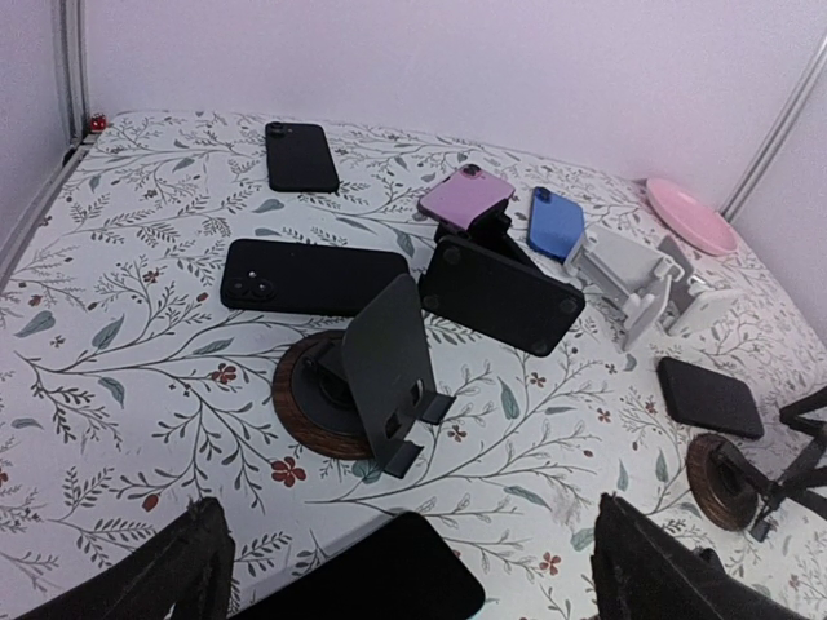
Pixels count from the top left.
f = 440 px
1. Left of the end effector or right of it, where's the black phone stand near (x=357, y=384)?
left
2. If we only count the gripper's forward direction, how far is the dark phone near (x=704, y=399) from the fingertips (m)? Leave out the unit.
0.212
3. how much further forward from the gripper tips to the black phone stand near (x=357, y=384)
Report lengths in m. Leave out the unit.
0.108
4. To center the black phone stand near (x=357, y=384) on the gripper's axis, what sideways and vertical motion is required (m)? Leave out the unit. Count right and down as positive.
(-0.026, 0.036)
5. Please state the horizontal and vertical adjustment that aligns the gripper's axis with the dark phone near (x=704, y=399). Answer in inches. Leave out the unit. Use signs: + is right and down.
(10.9, 5.6)
